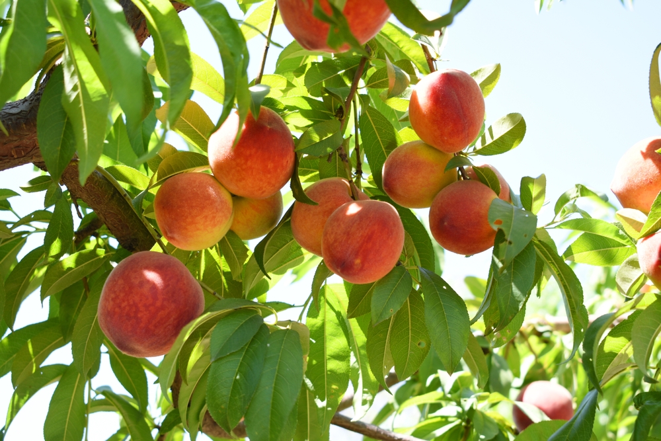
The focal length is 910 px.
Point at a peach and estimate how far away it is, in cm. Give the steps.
Position in the image: (148, 303)
Edge pixels: (115, 345), (181, 263)
Size in pixels = sqrt((181 - 115)^2 + (345 - 263)^2) = 105 px
Physical size: about 7.6 cm
Depth = focal length * physical size / size in pixels = 910 * 7.6 / 105 = 65.9 cm
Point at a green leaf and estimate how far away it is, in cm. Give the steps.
Position in the image: (328, 351)
Edge pixels: (326, 429), (328, 285)
Size in pixels = sqrt((328 - 326)^2 + (429 - 285)^2) = 144 px
Physical size: about 11.5 cm
Depth = focal length * physical size / size in pixels = 910 * 11.5 / 144 = 72.7 cm
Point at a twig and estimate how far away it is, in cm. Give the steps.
Position in the image: (357, 145)
Edge pixels: (354, 96), (359, 188)
Size in pixels = sqrt((359 - 354)^2 + (188 - 96)^2) = 92 px
Physical size: about 7.4 cm
Depth = focal length * physical size / size in pixels = 910 * 7.4 / 92 = 73.2 cm
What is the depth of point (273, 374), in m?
0.616
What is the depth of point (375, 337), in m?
0.713
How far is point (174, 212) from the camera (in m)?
0.673
